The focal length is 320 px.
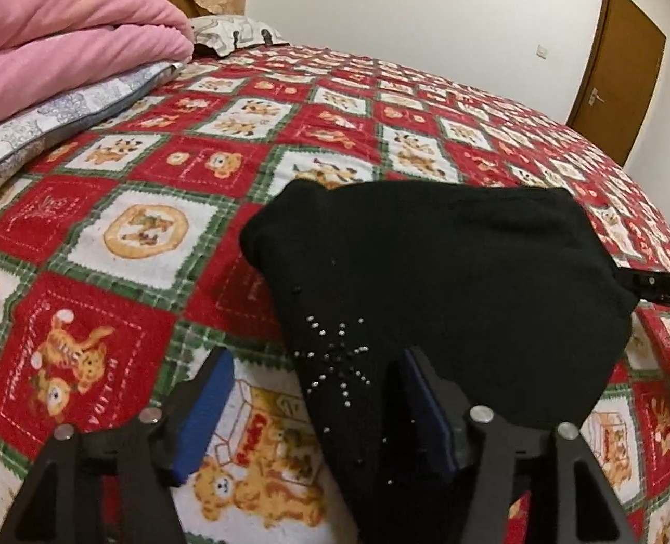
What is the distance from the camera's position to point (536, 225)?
20.1cm

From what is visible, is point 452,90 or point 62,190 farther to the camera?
point 452,90

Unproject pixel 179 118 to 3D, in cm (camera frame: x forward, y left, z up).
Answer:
(29.7, 17.2, 17.4)

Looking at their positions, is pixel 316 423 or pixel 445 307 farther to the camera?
pixel 445 307

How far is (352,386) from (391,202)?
10.8 centimetres

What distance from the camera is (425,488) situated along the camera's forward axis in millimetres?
81

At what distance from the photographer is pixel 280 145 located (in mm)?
262

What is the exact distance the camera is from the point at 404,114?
16.88 inches

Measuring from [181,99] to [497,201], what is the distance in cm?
40.0

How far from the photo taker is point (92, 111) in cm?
24.7

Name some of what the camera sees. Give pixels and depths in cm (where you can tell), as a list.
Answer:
- red patchwork bedspread [126,239]: 15.0 cm
- pink blanket [27,52]
- black pants [454,291]: 14.2 cm

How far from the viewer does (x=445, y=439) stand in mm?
68

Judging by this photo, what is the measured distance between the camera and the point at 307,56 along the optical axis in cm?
79.3

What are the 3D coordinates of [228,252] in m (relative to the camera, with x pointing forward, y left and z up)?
(0.160, 0.055, 0.010)

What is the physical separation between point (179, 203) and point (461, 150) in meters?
0.341

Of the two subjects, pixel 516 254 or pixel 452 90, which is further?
pixel 452 90

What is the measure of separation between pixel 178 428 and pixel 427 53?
231.3cm

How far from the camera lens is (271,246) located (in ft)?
0.411
